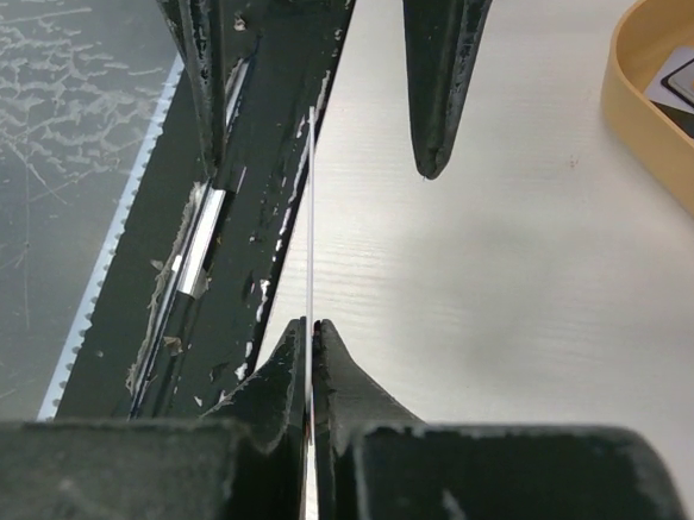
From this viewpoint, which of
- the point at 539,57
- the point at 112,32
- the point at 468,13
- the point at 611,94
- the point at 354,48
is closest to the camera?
the point at 468,13

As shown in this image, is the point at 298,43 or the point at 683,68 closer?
the point at 683,68

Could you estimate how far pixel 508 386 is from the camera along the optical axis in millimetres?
236

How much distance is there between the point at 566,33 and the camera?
296 millimetres

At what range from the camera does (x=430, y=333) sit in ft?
0.835

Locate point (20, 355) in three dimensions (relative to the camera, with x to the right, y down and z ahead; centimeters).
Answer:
(-20.9, 6.1, 31.4)

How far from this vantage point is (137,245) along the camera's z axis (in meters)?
0.320

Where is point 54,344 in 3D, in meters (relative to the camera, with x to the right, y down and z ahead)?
(-0.184, 0.053, 0.310)

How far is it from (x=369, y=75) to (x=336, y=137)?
4.7 centimetres

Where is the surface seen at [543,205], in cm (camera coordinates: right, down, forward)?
(9.8, -2.7, 26.4)

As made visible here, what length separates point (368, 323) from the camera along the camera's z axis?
0.265 meters

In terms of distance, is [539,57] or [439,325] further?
[539,57]

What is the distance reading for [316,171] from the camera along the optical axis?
0.308m

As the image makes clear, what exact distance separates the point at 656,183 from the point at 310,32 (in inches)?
9.05

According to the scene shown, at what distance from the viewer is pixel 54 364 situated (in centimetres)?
30.5

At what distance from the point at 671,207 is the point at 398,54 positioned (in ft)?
0.576

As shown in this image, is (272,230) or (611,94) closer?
(611,94)

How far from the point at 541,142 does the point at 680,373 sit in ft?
0.419

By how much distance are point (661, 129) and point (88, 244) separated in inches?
12.79

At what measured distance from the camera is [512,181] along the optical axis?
0.273 m

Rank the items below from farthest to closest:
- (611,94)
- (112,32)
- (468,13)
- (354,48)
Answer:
(112,32) → (354,48) → (611,94) → (468,13)

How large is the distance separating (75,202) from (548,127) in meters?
0.305

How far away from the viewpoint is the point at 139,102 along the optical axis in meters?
0.368
